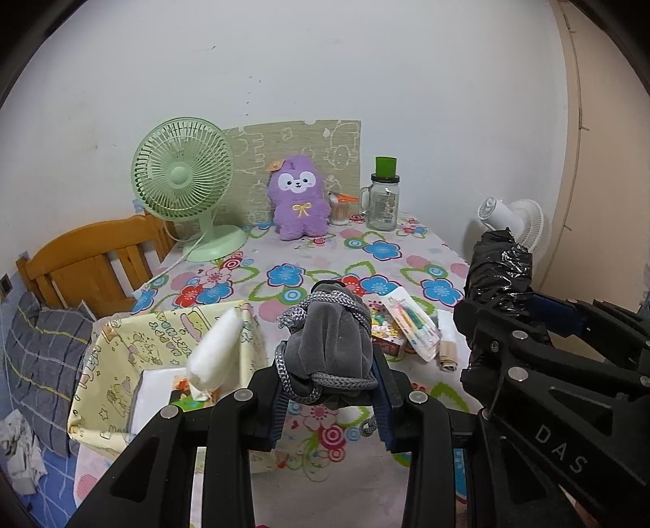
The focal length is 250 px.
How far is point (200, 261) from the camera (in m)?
0.522
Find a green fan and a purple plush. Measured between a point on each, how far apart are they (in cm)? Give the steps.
Green fan: pixel (181, 171), depth ≈ 36.5 cm
Purple plush: pixel (296, 184), depth ≈ 56.1 cm
Offset across the image ≈ 19.5 cm
Depth offset = 56.1 - 36.5 = 19.6 cm
Total distance = √(offset across the image² + depth offset²) = √(19.5² + 19.6²) = 27.6 cm
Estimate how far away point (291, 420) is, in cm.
23.8
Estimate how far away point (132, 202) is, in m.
0.548
